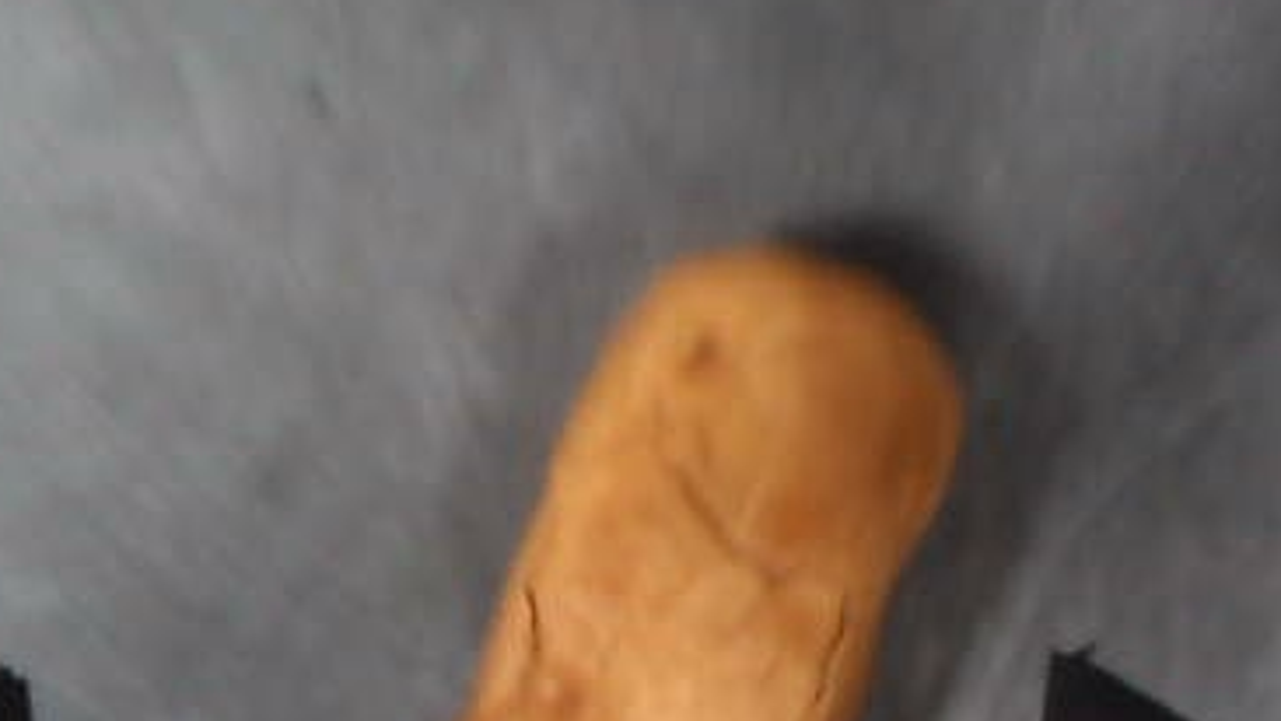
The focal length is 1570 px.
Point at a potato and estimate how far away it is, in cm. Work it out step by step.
Location: (701, 593)
Edge pixels: (529, 528), (871, 663)
Apparent size = √((871 − 529)² + (663 − 528)²) = 368 px
Physical size ≈ 4.4 cm
Distance from the camera = focal length × physical size / apparent size = 1570 × 4.4 / 368 = 18.8 cm
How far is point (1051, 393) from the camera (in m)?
0.218
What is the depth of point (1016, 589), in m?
0.218
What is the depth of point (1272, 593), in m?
0.206
